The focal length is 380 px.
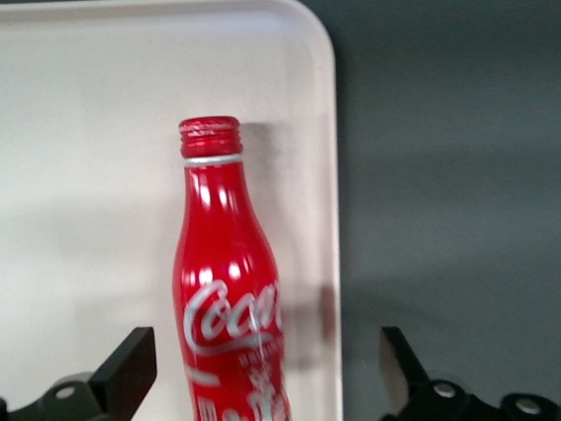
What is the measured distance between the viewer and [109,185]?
0.21m

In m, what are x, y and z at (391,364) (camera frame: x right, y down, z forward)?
(0.035, 0.049, 0.120)

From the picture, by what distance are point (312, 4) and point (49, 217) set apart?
18.5 cm

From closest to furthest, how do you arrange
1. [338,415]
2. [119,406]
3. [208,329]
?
[119,406] < [208,329] < [338,415]

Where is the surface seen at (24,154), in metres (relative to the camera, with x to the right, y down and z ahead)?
(-0.141, -0.031, 0.210)

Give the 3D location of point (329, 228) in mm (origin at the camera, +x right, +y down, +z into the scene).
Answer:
(27, 10, 209)

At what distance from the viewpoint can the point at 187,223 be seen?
0.17 meters

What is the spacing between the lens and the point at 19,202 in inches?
8.45

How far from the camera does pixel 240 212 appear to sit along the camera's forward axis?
6.65 inches

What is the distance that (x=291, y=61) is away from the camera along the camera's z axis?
20.0 centimetres

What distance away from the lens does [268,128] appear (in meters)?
0.20

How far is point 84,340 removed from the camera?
0.740 ft

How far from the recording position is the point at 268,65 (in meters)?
0.20

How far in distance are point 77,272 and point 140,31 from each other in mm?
138

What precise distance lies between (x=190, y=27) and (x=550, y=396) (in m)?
0.30

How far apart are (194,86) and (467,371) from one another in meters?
0.23

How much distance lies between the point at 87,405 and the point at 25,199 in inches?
6.46

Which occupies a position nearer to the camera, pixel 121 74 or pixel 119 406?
pixel 119 406

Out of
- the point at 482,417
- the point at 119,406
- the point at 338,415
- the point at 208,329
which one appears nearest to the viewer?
the point at 482,417

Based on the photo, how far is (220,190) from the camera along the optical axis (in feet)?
0.54

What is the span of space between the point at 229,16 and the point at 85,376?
17.5 cm

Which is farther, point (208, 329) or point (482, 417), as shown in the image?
point (208, 329)

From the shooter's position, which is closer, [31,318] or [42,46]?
[42,46]
